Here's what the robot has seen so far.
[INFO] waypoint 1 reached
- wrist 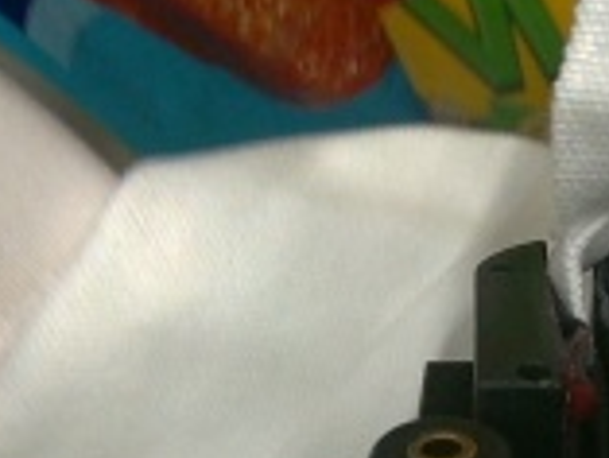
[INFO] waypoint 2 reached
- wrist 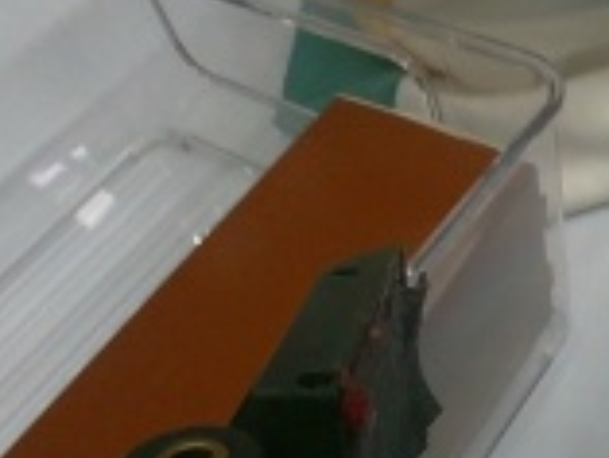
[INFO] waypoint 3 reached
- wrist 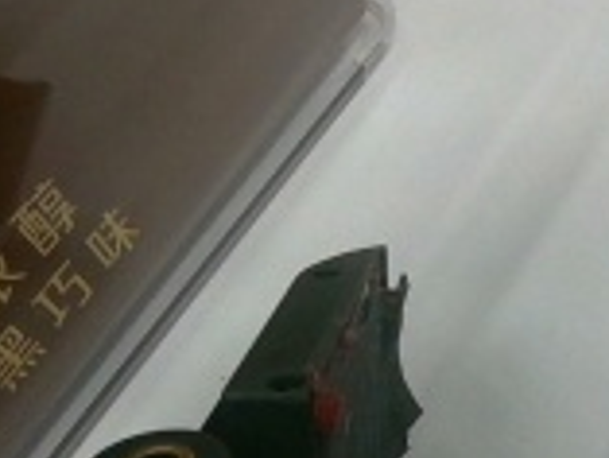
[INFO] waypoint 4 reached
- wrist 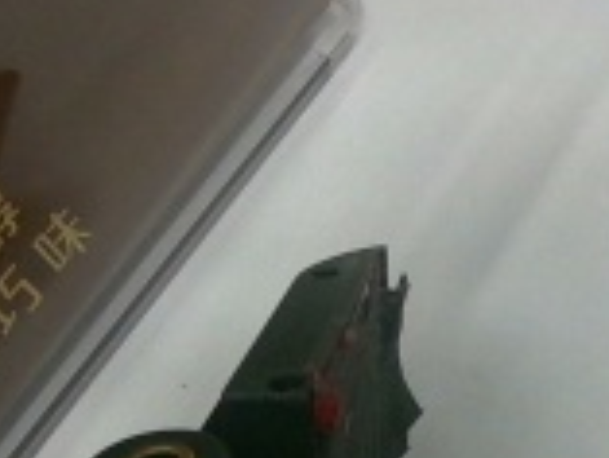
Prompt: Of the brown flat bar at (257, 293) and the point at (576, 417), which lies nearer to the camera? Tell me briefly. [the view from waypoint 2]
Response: I'd say the brown flat bar at (257, 293).

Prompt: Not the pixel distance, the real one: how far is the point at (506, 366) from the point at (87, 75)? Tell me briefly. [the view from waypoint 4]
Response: Roughly 6.1 cm in a straight line.

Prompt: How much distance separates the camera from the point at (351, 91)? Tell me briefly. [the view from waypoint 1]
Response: 19.0 cm from the camera.

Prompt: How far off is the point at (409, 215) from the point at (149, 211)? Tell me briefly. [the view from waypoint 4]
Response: The distance is about 3.6 cm.

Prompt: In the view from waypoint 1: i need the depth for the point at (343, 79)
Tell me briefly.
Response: Close to 18.7 cm.

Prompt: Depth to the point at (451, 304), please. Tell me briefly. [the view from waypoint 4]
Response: 11.5 cm, roughly.

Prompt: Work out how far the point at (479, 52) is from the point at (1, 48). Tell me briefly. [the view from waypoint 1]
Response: The distance is about 7.9 cm.

